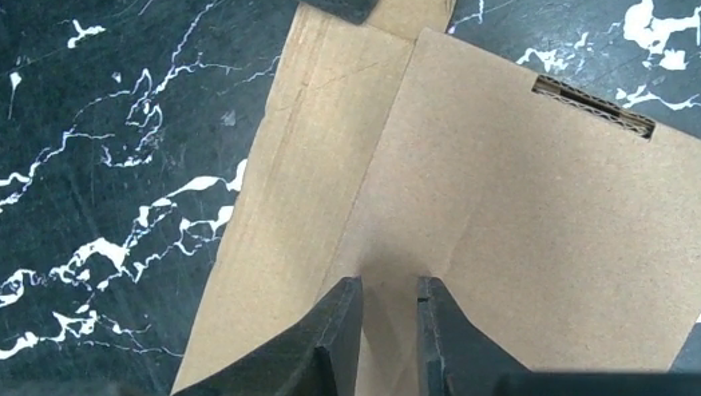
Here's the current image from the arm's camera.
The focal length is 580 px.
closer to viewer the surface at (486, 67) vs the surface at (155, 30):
surface at (486, 67)
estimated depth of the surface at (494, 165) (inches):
5.5
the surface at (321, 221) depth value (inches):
8.0
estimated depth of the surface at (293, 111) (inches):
8.0
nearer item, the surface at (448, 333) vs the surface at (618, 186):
surface at (448, 333)
